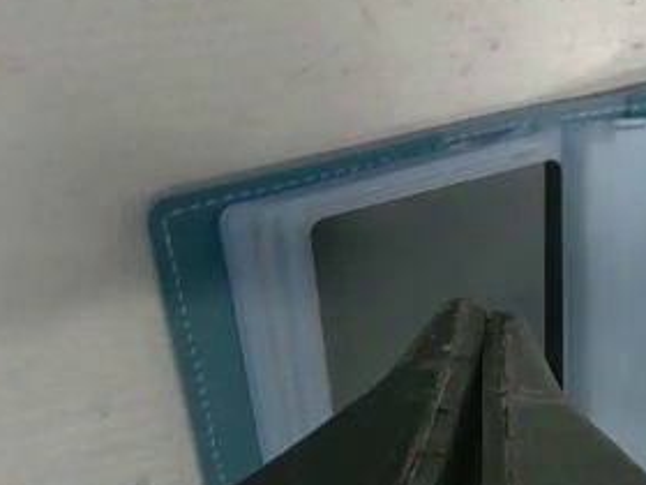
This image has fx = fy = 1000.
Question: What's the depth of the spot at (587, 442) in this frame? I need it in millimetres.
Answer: That's 90 mm.

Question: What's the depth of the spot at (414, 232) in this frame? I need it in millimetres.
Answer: That's 197 mm.

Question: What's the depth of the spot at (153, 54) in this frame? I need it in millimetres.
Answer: That's 177 mm.

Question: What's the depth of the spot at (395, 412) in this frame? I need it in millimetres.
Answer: That's 100 mm.

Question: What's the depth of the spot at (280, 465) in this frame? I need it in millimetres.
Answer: That's 90 mm.

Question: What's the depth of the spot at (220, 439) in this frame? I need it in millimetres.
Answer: That's 207 mm.

